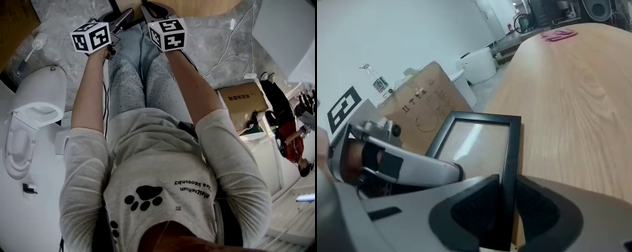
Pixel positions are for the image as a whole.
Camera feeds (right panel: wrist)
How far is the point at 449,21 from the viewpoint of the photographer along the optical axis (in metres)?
1.748

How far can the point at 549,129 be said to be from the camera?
0.390 feet

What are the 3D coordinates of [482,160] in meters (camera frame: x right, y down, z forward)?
(0.008, 0.040, 0.132)

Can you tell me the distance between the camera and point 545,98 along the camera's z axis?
15.4 centimetres

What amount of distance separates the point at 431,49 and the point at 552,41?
176.6 centimetres

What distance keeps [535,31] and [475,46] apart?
4.336ft

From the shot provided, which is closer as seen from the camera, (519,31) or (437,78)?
(437,78)

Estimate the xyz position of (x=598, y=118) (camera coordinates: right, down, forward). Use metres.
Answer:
(0.137, -0.006, 0.080)

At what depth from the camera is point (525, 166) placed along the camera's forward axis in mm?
110

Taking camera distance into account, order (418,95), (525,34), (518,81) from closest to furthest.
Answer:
(518,81) → (418,95) → (525,34)

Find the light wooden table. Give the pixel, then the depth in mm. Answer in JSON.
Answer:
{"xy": [607, 95], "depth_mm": 83}

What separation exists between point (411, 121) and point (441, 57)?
4.806 ft

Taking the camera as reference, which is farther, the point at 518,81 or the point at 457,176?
the point at 518,81

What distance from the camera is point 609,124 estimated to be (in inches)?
2.69

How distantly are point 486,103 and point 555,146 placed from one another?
1.214m

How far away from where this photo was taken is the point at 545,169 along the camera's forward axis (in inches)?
3.72

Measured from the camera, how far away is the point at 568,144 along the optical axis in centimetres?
9.2

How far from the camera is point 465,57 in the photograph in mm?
1671
